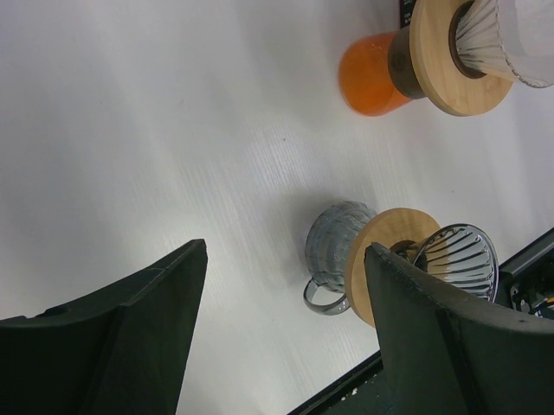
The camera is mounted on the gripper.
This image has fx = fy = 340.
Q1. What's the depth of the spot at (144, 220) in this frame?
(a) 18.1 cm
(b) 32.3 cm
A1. b

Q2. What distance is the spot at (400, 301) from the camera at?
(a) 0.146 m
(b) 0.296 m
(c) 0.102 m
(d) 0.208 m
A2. c

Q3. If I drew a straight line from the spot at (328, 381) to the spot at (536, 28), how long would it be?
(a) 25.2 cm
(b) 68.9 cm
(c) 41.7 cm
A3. c

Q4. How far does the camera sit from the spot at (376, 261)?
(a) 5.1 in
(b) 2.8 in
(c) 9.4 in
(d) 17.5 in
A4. a

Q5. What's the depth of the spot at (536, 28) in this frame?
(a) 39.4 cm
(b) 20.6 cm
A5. b

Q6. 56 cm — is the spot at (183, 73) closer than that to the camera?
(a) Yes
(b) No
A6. a

